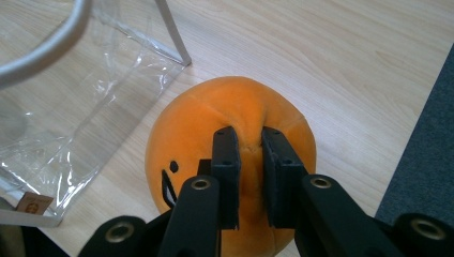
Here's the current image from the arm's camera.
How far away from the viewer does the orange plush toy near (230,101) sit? I'd say 4.7 in.
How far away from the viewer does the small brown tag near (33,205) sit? I'd say 8.7 in.
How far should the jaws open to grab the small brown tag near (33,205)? Roughly 1.0 in.
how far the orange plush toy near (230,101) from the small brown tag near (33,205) My estimate is 9.0 in.
